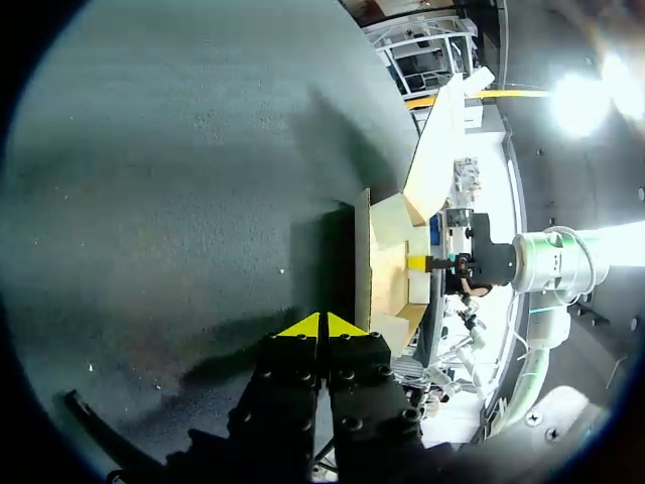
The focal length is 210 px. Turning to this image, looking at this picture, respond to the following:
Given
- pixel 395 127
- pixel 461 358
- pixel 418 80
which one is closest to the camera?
pixel 395 127

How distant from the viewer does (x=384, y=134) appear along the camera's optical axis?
28.8 cm

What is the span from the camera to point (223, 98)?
76mm

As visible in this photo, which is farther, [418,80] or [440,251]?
[440,251]

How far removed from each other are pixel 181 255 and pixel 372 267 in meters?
0.172

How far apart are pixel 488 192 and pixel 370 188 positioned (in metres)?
5.085

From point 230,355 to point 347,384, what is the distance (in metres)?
0.052

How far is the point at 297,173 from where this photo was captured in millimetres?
121

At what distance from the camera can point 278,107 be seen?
0.108 m

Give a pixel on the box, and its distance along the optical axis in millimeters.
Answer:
(389, 266), 251 millimeters

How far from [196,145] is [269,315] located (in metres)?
0.085

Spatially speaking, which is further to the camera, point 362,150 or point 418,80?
point 418,80

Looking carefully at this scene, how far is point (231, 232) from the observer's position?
3.30 inches

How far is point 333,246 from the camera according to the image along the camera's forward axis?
0.490 ft

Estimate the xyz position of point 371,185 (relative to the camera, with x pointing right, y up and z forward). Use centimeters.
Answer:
(5.0, 5.5, 21.9)

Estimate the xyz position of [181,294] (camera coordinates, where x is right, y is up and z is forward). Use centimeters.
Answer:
(-5.2, -2.1, 6.3)

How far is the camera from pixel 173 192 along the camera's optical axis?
62 mm

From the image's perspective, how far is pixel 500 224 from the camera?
11.432ft
